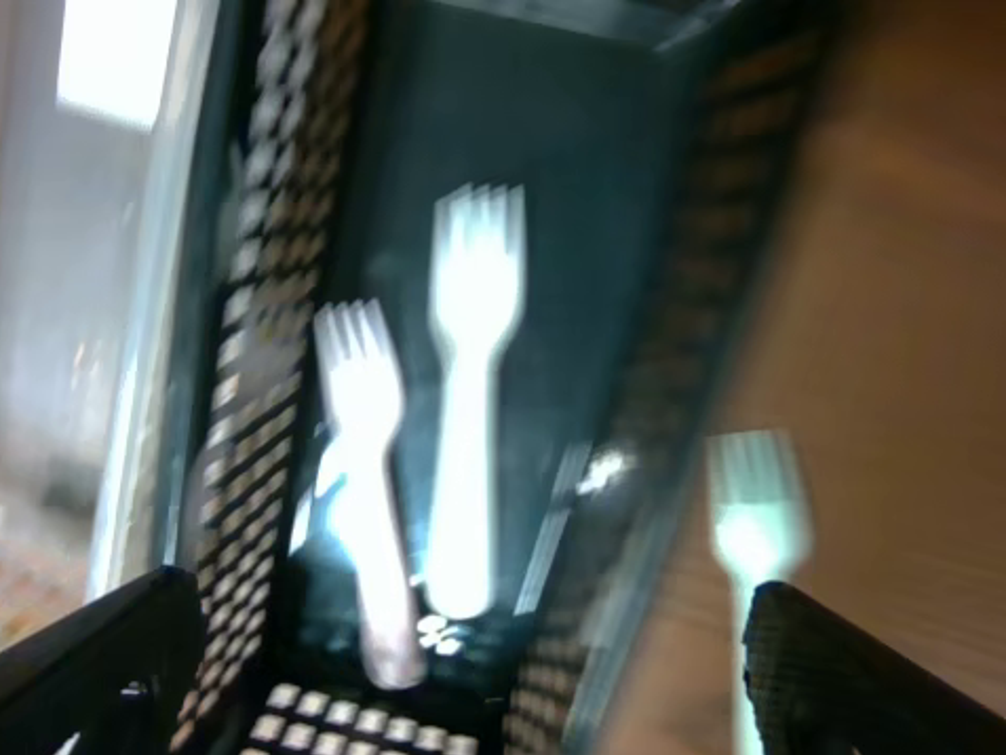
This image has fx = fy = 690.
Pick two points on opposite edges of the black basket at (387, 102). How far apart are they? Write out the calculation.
Real size ~ 13.6 cm
Edge pixels: (171, 378), (720, 378)
Size in pixels = 720 - 171 = 549 px
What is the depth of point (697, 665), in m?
0.27
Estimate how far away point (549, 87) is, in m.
0.21
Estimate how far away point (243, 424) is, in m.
0.20
